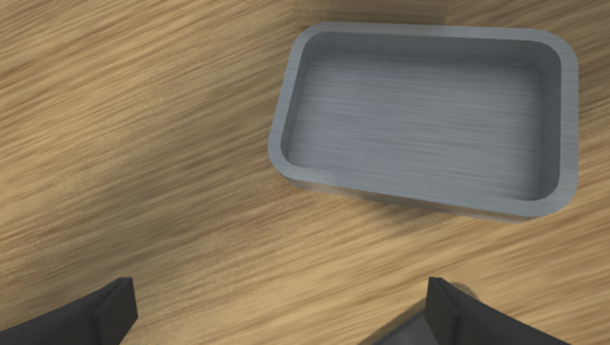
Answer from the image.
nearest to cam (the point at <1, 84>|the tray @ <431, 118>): The tray @ <431, 118>.
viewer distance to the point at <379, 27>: 18.4 cm.
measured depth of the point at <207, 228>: 19.3 cm.
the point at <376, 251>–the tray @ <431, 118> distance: 8.1 cm.
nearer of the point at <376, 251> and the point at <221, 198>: The point at <376, 251>.
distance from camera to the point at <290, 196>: 18.9 cm.
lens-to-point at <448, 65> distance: 19.0 cm.
